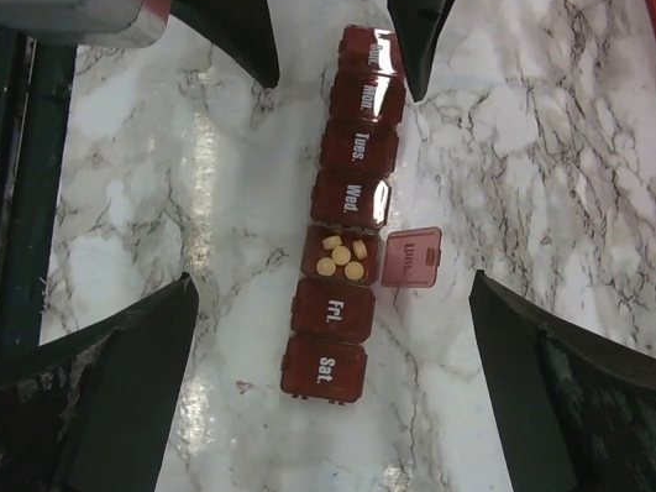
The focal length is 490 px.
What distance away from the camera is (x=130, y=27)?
0.104 m

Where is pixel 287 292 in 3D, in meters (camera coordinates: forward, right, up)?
(0.264, -0.022, -0.025)

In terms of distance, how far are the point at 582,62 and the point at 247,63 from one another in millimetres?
203

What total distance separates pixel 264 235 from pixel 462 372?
0.129 metres

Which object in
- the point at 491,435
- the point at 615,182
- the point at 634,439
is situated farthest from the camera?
the point at 615,182

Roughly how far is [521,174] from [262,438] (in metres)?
0.202

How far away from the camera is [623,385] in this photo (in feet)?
0.223

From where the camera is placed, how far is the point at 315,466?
0.249m

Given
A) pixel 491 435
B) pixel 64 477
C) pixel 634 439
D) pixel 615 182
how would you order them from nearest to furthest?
pixel 634 439, pixel 64 477, pixel 491 435, pixel 615 182

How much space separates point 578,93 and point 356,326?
195mm

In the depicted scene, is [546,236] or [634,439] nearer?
[634,439]

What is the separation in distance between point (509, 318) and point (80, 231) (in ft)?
0.784

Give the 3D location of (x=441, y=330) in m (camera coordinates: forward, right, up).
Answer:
(0.259, 0.061, -0.045)

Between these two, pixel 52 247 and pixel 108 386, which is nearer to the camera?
pixel 108 386

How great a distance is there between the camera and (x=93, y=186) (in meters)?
0.275

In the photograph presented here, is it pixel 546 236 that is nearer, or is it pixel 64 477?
pixel 64 477

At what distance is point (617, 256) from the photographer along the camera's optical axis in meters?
0.264

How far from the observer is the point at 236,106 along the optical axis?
282 millimetres

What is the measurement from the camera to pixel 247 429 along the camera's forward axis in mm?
253

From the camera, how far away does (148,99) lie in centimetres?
28.4

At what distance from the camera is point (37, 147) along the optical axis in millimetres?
283

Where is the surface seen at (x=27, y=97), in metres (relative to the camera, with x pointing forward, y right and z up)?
(0.288, -0.177, 0.088)

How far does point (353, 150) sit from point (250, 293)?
9.4 centimetres
